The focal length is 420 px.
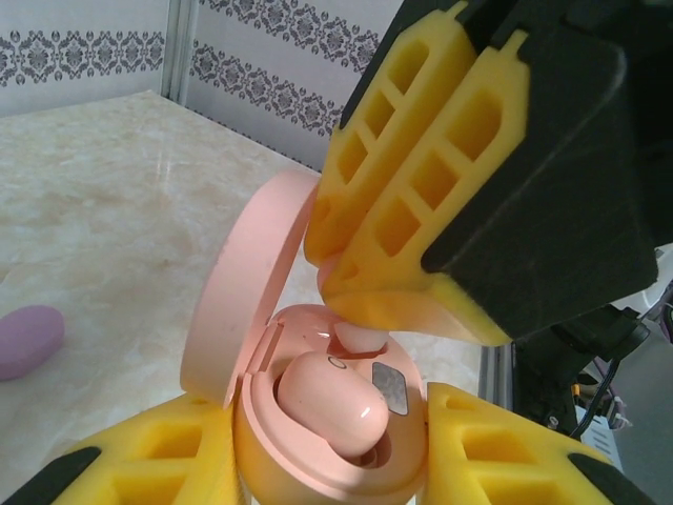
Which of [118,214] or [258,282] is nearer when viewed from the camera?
[258,282]

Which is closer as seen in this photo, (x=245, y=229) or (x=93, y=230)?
(x=245, y=229)

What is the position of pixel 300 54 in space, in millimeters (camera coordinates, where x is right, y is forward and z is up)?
(-53, 746, 366)

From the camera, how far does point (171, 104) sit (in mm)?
782

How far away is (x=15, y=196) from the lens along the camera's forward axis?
1.466 feet

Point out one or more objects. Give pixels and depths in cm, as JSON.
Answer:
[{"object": "lid", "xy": [247, 295], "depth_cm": 6.5}, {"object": "salmon-pink charging case", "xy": [263, 442], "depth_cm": 6.8}]

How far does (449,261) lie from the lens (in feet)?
0.212

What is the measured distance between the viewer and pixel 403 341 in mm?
468

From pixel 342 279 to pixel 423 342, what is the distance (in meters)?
0.412

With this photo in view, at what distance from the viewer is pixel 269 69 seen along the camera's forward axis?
0.779 metres

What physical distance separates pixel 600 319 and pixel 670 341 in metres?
0.408

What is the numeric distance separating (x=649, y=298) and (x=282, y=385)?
409mm

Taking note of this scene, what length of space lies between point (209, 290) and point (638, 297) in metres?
0.420

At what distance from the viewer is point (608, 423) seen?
0.472 metres

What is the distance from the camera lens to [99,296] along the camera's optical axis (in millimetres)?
380

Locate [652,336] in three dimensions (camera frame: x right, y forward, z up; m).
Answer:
(0.534, 0.676, -0.132)

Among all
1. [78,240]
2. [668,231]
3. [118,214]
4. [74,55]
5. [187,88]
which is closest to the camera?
[668,231]

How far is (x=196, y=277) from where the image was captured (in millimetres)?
441
